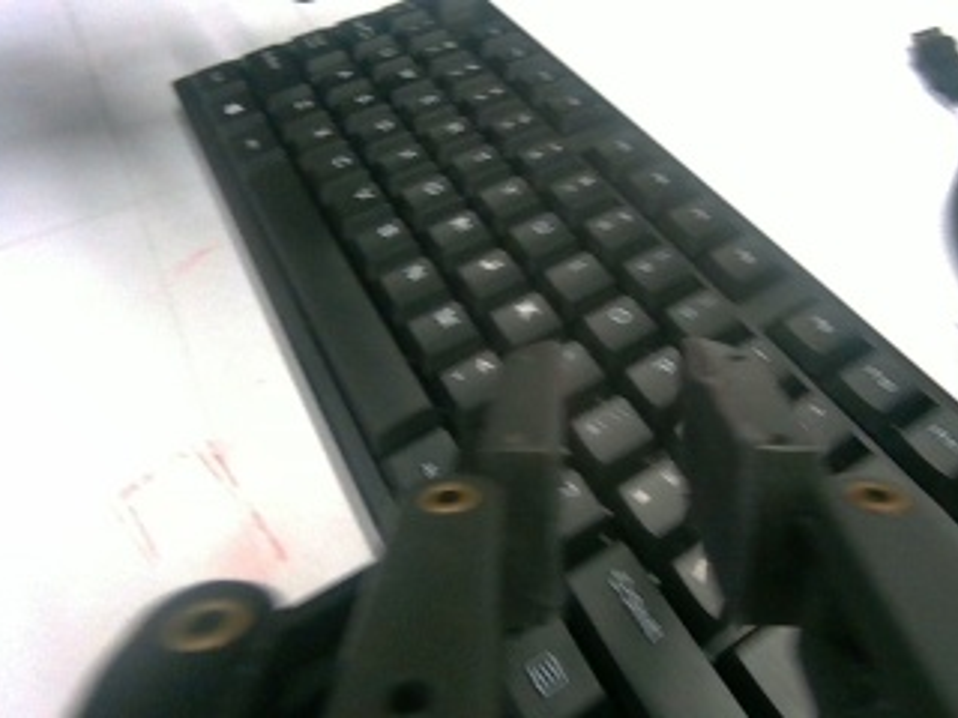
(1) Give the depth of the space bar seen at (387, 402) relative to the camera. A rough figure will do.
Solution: 15 centimeters
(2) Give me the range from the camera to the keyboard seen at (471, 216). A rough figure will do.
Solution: 19 centimeters
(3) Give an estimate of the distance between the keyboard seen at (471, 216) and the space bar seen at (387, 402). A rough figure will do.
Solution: 6 centimeters
